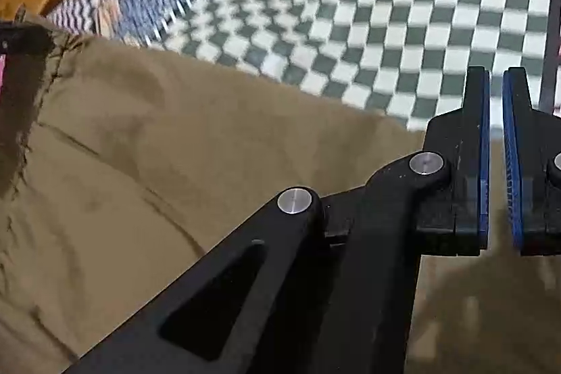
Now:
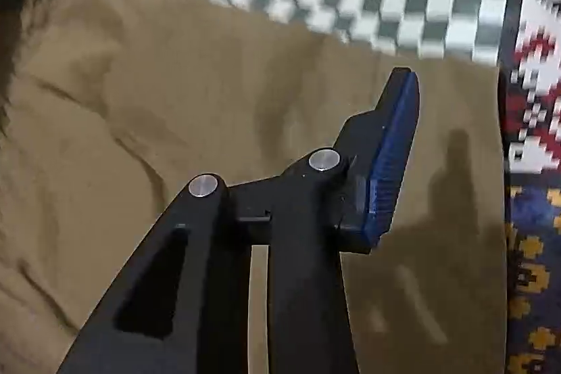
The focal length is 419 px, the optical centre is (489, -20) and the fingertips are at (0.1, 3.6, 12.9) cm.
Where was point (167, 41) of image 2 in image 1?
[205, 108]
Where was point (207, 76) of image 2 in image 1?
[242, 147]
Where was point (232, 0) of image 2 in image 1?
[263, 70]
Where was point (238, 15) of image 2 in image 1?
[276, 86]
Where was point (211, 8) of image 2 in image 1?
[248, 77]
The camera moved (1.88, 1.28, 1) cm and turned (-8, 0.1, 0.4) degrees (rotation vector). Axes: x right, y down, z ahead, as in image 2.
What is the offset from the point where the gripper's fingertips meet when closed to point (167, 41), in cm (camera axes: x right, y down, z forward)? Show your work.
Same point in image 1: (205, 108)
Lens distortion: too large to triangulate
Depth ≈ 17.7 cm
Right of the camera ≈ -17.6 cm
Down from the camera ≈ 3.3 cm
Offset = (right, down, depth) - fingertips = (-17.6, 3.3, 17.7) - (0.1, 3.6, 12.9) = (-17.7, -0.3, 4.8) cm
Would closing now pinch that exact spot? no
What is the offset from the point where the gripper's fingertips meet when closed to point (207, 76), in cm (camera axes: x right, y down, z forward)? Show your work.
Same point in image 1: (242, 147)
Lens distortion: too large to triangulate
Depth ≈ 17.1 cm
Right of the camera ≈ -14.1 cm
Down from the camera ≈ 4.8 cm
Offset = (right, down, depth) - fingertips = (-14.1, 4.8, 17.1) - (0.1, 3.6, 12.9) = (-14.2, 1.2, 4.2) cm
Would closing now pinch that exact spot? no
